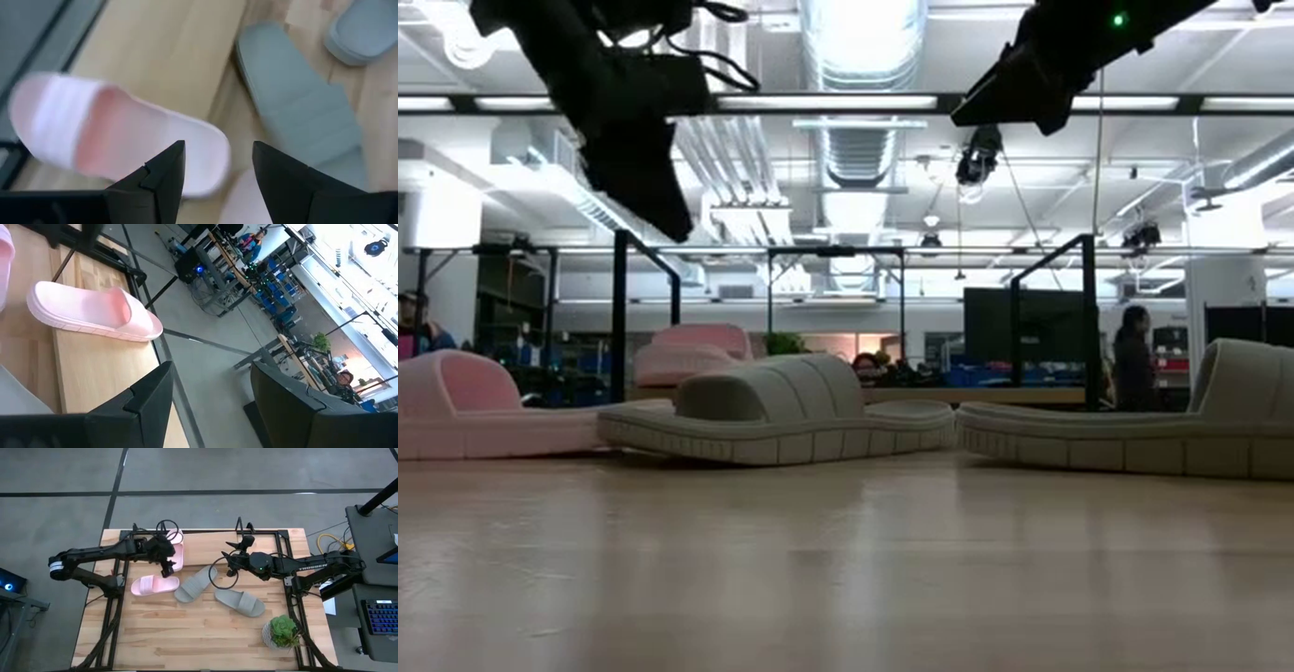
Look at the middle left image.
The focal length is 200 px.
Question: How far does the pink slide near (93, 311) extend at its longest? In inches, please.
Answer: 9.2in

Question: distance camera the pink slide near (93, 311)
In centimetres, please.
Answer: 35.2cm

